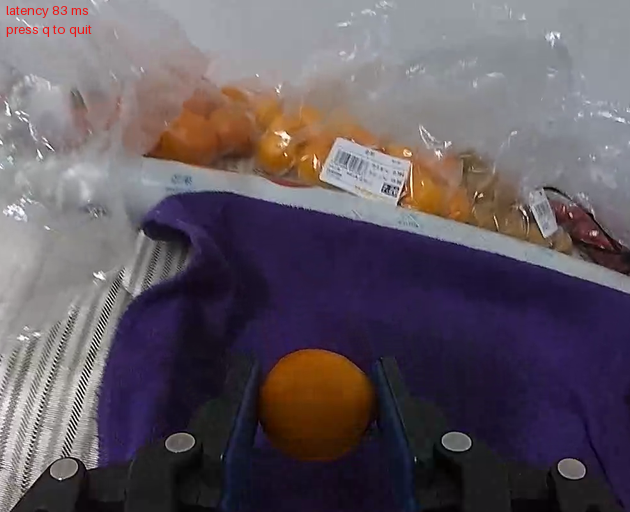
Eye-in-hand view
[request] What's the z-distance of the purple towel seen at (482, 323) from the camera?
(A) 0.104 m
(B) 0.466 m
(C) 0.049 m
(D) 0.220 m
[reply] D
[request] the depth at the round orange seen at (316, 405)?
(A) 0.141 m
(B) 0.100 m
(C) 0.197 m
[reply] B
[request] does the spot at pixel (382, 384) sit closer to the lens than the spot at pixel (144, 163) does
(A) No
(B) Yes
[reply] B
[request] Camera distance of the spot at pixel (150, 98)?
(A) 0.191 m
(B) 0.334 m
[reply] A
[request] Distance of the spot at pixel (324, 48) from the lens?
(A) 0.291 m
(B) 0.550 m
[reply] A
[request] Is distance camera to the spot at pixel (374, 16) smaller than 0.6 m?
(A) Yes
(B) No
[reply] A
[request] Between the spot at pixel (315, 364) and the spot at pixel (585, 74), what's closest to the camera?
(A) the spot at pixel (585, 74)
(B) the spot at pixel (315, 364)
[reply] B
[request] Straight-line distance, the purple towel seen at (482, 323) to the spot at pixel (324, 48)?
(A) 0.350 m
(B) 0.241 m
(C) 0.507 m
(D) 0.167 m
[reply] B
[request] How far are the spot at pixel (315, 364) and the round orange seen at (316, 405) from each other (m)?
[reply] 0.013 m
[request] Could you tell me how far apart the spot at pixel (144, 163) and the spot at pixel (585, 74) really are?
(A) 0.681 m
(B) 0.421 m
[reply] B
